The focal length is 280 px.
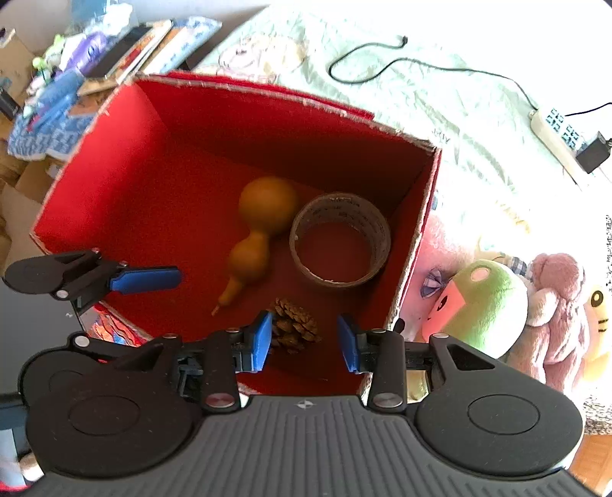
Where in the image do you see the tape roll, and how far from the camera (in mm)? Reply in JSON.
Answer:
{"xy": [340, 245], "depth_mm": 258}

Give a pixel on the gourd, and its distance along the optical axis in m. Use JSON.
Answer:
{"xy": [260, 226], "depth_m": 0.235}

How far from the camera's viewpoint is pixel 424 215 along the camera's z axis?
15.2 centimetres

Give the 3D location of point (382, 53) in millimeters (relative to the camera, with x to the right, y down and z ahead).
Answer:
(123, -305, 374)

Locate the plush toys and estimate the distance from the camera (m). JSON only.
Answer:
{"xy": [493, 310], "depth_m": 0.149}

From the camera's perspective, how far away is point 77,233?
0.676 feet

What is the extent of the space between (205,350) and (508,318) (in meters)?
0.181

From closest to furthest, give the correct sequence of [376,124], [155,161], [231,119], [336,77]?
[376,124] < [231,119] < [155,161] < [336,77]

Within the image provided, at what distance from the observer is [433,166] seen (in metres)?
0.157

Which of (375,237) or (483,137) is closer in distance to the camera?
(375,237)

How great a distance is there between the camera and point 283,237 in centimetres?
25.4

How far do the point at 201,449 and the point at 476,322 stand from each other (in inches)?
6.85

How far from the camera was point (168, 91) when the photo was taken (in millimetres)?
204

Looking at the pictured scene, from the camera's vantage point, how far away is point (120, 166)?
230 mm

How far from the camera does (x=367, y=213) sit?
22.9cm

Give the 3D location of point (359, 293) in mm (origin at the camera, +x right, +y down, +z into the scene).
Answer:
(44, 44, 232)

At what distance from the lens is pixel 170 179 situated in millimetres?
288

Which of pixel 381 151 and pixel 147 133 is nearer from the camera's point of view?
pixel 381 151

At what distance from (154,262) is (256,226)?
121 millimetres

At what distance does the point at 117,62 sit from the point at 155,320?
43.9 cm

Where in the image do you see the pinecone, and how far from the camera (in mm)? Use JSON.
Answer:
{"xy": [293, 325], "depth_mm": 202}

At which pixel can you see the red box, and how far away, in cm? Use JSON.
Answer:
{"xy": [115, 161], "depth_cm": 22.0}
